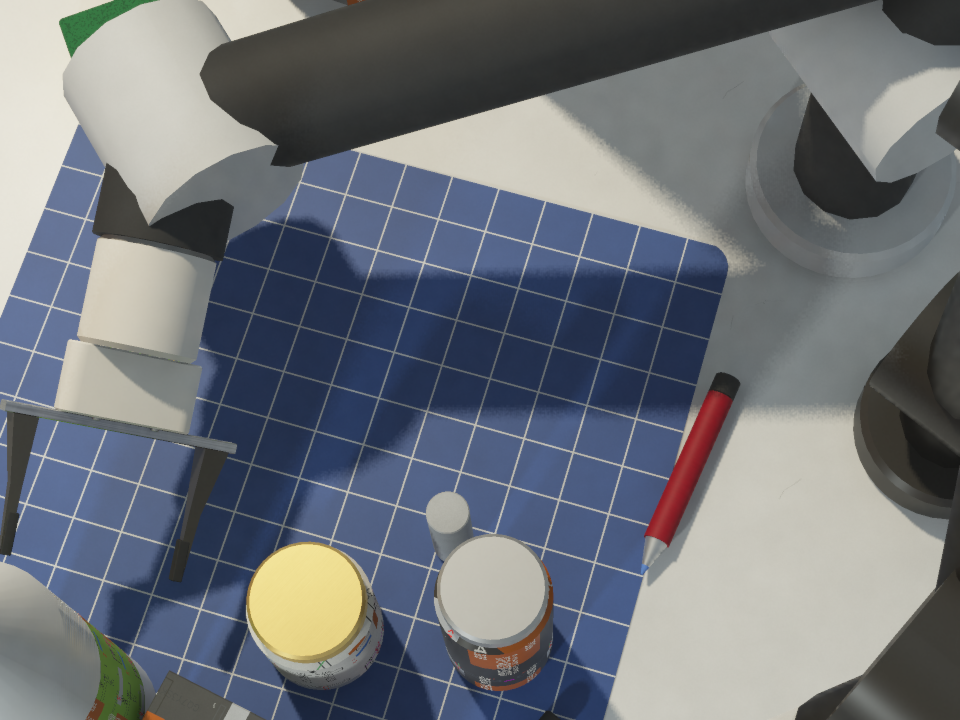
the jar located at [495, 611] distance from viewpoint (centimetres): 100
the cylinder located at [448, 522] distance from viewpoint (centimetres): 109
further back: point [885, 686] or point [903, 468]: point [903, 468]
